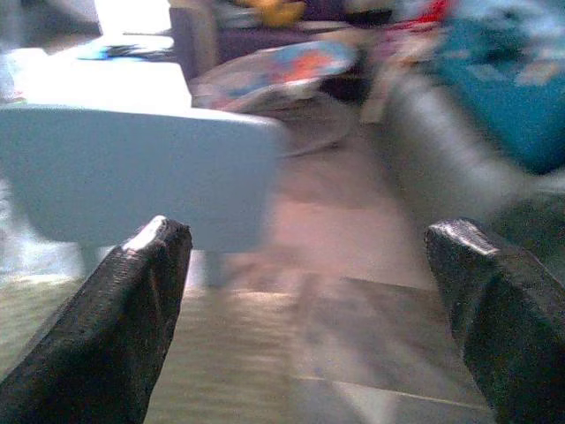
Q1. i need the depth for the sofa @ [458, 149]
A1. 32.5 inches.

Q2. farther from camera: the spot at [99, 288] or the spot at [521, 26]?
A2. The spot at [521, 26].

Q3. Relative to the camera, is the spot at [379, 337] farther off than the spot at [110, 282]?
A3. Yes.

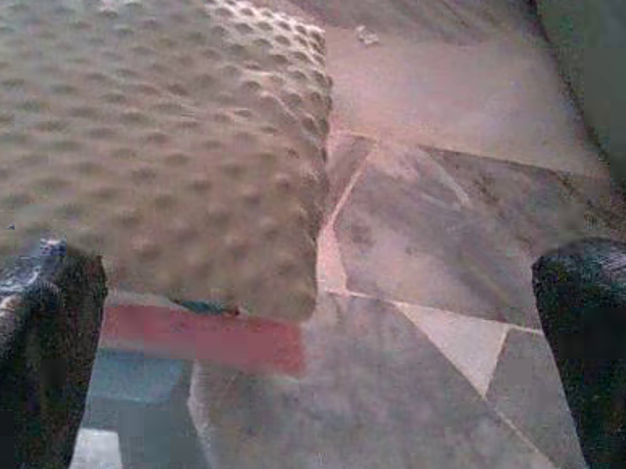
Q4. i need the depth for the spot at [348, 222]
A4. 33.9 inches.

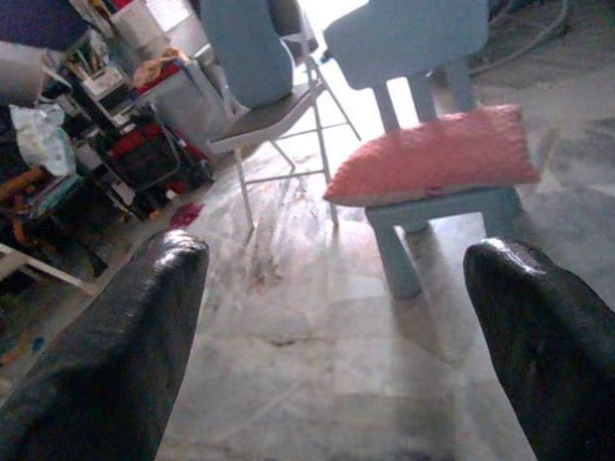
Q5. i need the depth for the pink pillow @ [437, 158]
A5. 32.3 inches.

